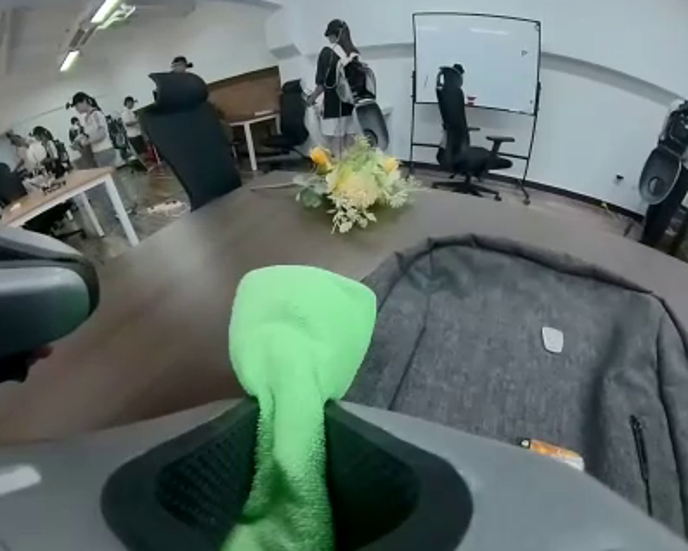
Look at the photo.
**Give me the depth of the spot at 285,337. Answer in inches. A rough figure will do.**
4 inches

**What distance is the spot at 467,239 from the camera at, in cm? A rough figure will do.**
24 centimetres

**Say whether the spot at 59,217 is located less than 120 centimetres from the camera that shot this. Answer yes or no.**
No

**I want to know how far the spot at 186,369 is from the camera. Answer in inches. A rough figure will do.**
8 inches

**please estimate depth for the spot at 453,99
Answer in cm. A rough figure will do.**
174 centimetres

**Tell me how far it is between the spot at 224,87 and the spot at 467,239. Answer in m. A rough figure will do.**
4.71 metres

